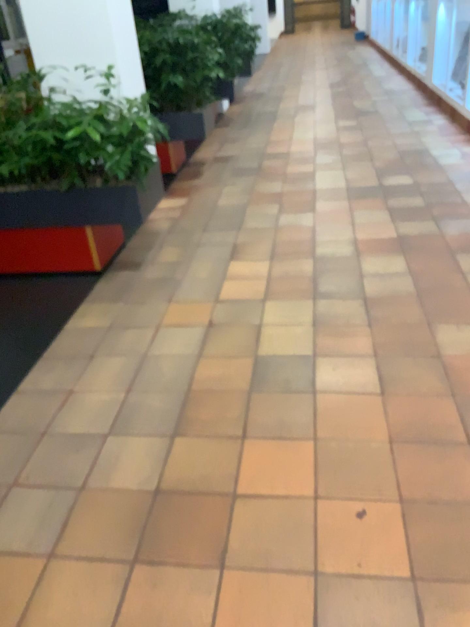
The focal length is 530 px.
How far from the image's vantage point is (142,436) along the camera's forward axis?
1940 mm

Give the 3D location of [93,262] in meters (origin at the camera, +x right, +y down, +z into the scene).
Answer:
(-0.83, -0.26, 3.11)

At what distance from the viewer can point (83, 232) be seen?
3.00 m

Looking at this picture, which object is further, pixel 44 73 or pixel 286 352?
pixel 44 73

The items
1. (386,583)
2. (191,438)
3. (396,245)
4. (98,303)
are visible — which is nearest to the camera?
(386,583)

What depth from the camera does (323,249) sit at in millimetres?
3195

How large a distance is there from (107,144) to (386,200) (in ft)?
6.75

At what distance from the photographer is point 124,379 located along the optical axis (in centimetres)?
225

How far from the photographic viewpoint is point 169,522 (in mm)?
1600

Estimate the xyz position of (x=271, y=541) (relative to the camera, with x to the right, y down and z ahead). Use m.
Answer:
(0.11, 0.67, 1.51)

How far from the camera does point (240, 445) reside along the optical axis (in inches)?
72.6

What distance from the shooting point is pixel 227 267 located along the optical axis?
10.2 feet

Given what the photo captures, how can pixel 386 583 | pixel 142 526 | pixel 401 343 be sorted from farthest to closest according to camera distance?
pixel 401 343, pixel 142 526, pixel 386 583

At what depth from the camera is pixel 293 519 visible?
5.13 feet

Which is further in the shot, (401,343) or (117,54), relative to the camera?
(117,54)

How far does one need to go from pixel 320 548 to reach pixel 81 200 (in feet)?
7.15

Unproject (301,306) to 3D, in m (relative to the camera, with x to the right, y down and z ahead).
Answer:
(0.33, 0.00, 2.63)

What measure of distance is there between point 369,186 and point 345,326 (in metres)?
2.05

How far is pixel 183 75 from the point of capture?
4461 millimetres

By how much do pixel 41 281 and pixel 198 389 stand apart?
1511mm

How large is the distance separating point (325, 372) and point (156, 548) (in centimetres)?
97

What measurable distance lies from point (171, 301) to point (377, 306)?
1054 millimetres

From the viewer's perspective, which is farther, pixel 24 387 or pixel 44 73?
pixel 44 73
